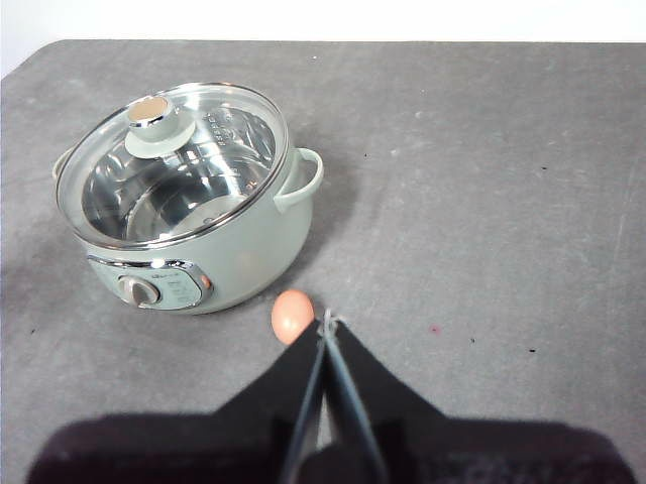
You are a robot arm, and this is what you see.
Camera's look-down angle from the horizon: 51°
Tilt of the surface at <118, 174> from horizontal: 68°
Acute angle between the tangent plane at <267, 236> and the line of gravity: 4°
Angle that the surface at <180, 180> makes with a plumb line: 14°
